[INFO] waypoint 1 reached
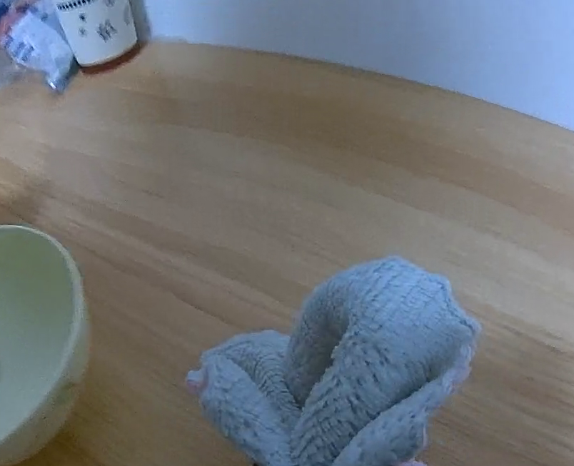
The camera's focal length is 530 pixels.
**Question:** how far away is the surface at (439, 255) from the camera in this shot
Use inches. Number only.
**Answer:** 11.1

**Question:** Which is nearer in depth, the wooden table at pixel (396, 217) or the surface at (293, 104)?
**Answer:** wooden table at pixel (396, 217)

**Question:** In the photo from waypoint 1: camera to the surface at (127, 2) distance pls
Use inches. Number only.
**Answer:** 19.4

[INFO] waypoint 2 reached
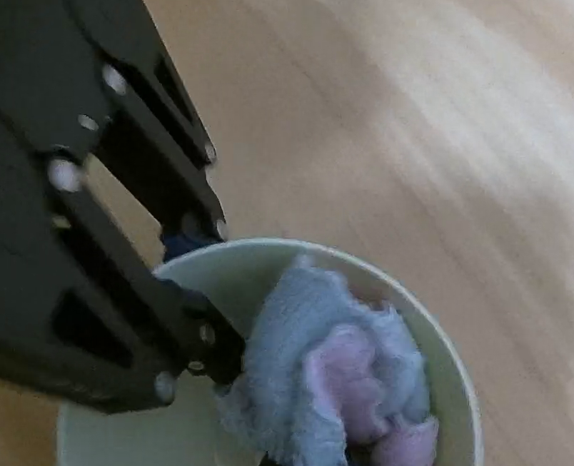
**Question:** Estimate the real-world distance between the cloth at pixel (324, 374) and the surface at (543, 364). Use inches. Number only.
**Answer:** 7.0

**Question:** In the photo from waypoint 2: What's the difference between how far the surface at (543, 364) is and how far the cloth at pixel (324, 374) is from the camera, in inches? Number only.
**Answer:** 4.9

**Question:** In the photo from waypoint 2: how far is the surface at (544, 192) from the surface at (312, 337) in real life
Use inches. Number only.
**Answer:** 8.6

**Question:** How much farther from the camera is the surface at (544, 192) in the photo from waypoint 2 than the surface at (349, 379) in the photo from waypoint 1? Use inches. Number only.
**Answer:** 7.1

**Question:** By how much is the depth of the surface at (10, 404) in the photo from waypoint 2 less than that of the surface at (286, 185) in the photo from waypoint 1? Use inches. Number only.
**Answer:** 3.8

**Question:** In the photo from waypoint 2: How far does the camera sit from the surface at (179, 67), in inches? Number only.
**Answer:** 12.4

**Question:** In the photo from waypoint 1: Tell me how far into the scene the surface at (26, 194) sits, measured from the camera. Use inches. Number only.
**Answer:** 14.2

